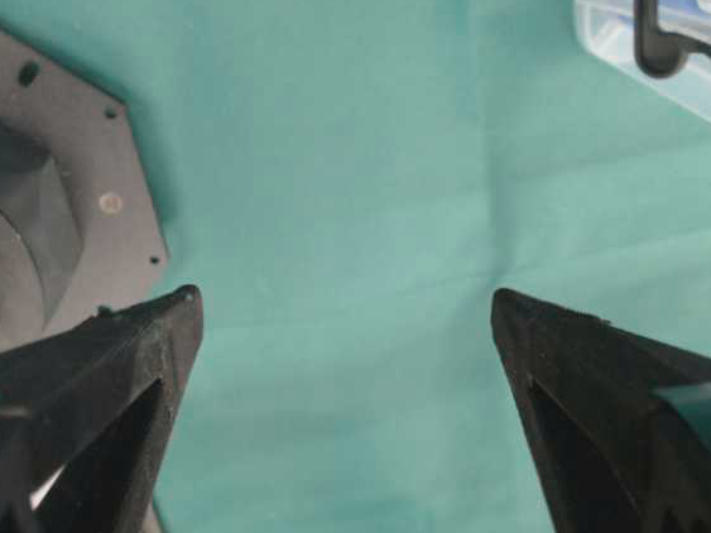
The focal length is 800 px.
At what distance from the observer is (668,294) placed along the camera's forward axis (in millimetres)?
510

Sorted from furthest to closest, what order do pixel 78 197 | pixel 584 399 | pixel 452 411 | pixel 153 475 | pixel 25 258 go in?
pixel 452 411 > pixel 78 197 > pixel 25 258 > pixel 153 475 > pixel 584 399

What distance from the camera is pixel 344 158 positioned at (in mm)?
436

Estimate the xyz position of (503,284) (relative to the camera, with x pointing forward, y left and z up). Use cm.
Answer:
(48.7, -8.9, -1.1)

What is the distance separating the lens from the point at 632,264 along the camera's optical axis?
495 millimetres

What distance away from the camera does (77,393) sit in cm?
10.6

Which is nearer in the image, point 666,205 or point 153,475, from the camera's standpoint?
point 153,475

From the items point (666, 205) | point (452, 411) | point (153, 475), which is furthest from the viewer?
point (452, 411)

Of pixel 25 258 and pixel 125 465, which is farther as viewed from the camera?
pixel 25 258

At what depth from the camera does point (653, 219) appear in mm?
483

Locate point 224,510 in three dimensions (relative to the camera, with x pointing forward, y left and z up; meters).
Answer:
(0.531, 0.087, -0.162)

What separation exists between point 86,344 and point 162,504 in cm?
43.2

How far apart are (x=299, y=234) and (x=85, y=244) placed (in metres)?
0.115

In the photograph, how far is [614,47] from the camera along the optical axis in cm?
40.0

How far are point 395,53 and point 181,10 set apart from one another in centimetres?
10.9

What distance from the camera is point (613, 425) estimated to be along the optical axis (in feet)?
0.346

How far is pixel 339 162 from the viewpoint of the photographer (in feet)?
1.430

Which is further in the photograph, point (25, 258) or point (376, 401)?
point (376, 401)

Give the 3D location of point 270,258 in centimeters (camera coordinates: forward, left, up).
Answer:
(45.5, 4.8, 0.5)

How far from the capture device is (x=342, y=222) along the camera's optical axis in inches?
17.81

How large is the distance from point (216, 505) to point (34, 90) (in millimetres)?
290

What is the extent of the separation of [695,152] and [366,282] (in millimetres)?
204

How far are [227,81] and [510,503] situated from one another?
1.156 feet
